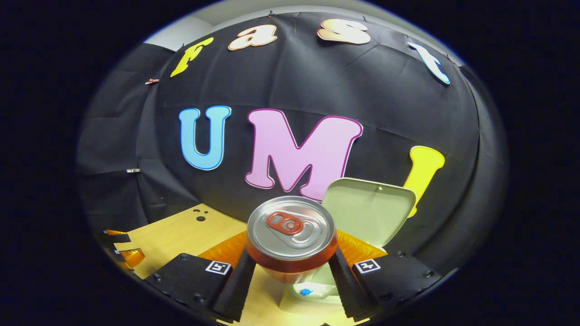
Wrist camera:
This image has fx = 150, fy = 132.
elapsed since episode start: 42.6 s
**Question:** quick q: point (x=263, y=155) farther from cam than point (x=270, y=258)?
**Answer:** Yes

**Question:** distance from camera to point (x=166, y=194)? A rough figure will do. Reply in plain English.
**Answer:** Approximately 76 centimeters.

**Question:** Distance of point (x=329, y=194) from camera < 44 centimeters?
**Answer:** Yes

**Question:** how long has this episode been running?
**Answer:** 42.6 s

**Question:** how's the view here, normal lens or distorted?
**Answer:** strong fisheye, black around the edges

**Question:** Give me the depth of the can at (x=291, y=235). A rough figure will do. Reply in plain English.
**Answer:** It's roughly 7 centimeters from the lens.

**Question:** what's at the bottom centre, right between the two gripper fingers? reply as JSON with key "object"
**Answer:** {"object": "drink can"}

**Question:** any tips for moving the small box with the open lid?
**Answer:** Grip it by the base rather than the raised lid, so the hinge doesn't get strained.

